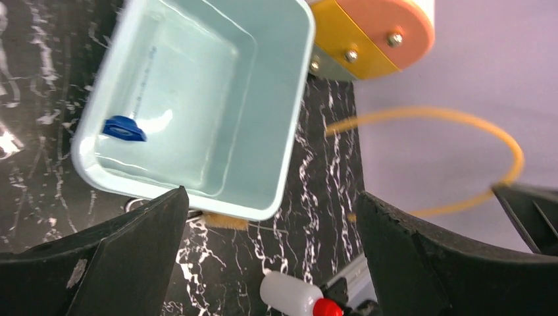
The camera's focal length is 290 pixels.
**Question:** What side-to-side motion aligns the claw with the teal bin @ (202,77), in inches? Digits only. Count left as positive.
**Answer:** 4

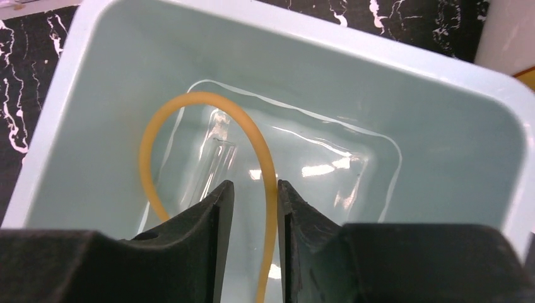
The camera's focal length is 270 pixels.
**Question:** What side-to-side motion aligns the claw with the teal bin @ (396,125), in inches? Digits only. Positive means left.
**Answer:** -4

